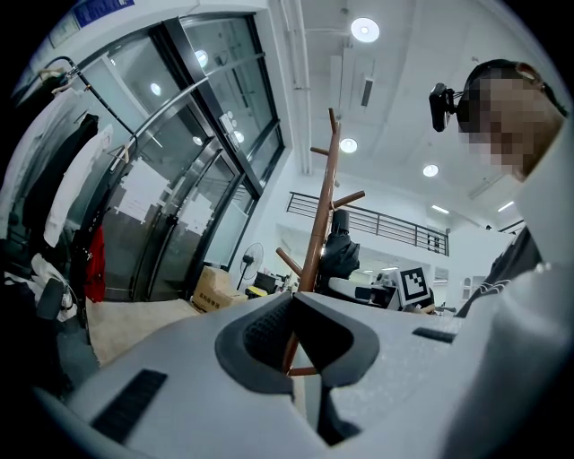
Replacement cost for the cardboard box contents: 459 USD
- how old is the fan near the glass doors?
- Can't tell the fan's age from a photo.
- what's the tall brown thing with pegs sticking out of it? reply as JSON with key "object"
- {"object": "wooden coat rack"}
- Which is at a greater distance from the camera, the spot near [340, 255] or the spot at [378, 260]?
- I'd go with the spot at [378, 260].
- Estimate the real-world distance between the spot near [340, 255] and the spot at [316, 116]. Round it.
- Around 15 feet, point to point.
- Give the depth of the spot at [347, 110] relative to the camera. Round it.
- The camera is 9 feet from the spot at [347, 110].
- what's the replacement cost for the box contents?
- 459 USD
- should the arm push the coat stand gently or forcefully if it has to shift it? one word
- Gently
